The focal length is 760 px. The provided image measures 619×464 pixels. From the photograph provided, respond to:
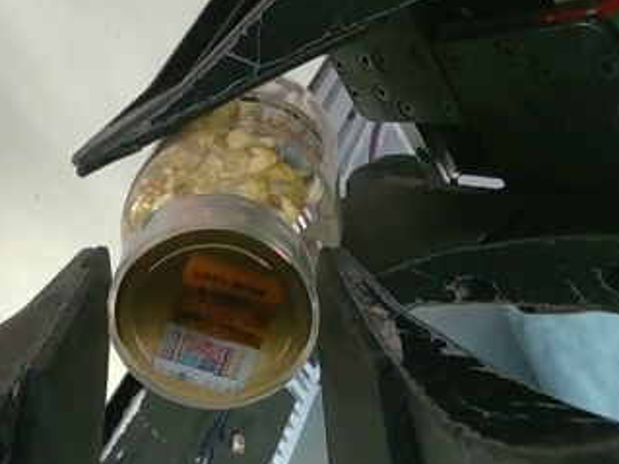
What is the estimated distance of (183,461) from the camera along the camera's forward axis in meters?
0.438

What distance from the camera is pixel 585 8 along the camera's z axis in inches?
5.56

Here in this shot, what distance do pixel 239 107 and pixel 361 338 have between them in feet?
0.299

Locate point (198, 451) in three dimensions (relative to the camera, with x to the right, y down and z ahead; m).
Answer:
(-0.066, 0.127, 0.450)

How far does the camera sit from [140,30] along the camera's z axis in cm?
48.1

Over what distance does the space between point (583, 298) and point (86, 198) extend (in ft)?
1.032

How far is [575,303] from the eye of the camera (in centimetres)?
16.6

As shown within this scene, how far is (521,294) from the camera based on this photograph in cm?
17.3

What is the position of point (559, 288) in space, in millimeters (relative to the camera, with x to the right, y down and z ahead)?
(52, 11, 166)

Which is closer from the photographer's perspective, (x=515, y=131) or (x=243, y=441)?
(x=515, y=131)

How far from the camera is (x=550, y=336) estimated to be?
2.714 ft

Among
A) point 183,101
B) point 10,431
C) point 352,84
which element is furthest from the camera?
point 352,84

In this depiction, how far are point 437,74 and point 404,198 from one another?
4.0 centimetres

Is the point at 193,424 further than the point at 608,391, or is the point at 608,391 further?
the point at 608,391

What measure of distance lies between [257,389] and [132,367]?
5.8 cm

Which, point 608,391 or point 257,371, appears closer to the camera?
point 257,371

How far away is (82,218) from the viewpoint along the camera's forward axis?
41.4cm

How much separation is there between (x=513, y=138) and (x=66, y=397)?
125 mm

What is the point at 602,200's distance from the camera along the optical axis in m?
0.163

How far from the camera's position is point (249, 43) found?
15.9cm

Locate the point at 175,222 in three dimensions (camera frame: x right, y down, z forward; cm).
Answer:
(-2.5, -0.2, 13.7)

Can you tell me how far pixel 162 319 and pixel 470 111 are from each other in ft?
0.338

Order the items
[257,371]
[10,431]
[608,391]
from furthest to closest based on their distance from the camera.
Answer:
[608,391]
[257,371]
[10,431]
